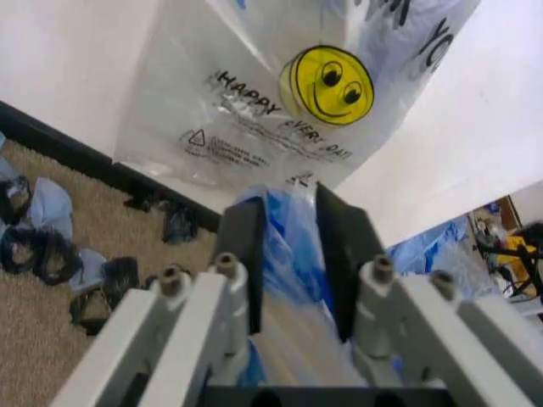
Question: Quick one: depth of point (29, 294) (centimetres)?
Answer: Close to 34.9 cm.

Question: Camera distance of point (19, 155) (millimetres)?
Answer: 372 mm.

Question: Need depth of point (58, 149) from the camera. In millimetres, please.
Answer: Maybe 391 mm.

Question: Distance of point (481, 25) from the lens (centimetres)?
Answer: Around 29.7 cm.

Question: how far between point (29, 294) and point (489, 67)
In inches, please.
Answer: Just about 24.1 in.

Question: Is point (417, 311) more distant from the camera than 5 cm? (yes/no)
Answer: Yes

